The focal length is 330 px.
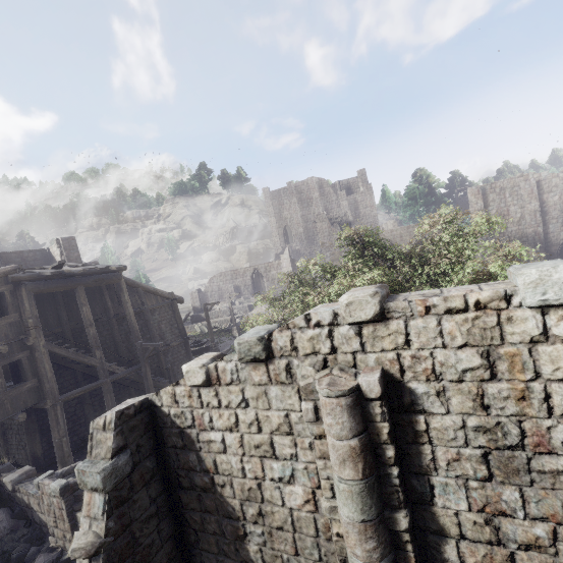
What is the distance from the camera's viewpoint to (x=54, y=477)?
1005 centimetres

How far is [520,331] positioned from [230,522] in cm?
656

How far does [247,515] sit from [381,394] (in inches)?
165

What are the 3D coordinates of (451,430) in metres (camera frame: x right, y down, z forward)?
(2.39, 2.09, 4.53)

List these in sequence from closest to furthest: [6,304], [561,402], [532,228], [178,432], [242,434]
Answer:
1. [561,402]
2. [242,434]
3. [178,432]
4. [6,304]
5. [532,228]

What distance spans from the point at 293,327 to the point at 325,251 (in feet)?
162

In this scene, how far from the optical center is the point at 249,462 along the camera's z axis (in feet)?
20.7

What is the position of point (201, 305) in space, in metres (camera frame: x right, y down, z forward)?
(-11.58, 3.53, 47.52)

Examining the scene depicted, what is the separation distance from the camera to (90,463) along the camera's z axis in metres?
6.54

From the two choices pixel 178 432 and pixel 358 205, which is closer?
pixel 178 432

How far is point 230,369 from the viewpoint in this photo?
620 cm

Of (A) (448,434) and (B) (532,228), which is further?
(B) (532,228)

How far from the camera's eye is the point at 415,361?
15.2 feet

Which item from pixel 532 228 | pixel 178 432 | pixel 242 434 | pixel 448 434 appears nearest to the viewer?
pixel 448 434

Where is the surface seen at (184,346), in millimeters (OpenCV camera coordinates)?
(-6933, 4690, 23686)

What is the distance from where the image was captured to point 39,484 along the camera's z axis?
970 cm

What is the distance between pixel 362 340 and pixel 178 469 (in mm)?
5333

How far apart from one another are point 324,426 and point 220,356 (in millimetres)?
2790

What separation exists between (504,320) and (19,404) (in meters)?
16.8

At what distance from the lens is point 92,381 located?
17.9 metres

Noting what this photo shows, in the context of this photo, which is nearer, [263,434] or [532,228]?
[263,434]

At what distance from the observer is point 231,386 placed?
6.25 meters

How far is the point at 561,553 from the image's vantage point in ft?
13.5
